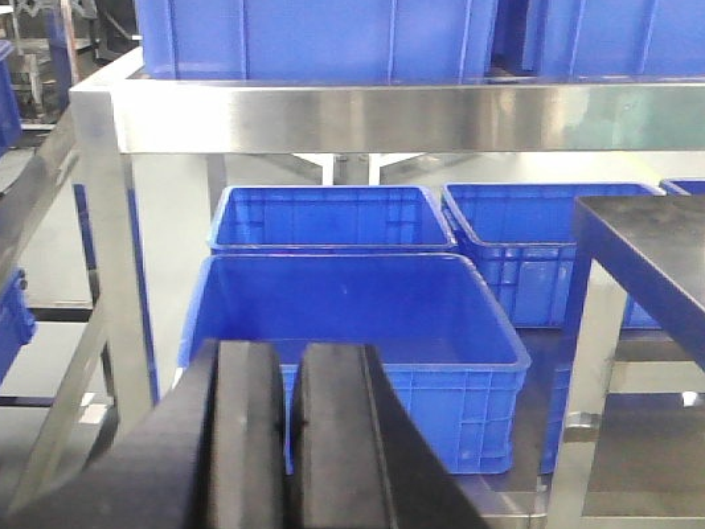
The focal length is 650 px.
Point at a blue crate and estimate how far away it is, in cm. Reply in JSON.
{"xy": [258, 220], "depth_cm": 138.9}
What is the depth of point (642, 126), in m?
0.572
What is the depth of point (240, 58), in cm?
60.4
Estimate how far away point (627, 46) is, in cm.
60.7
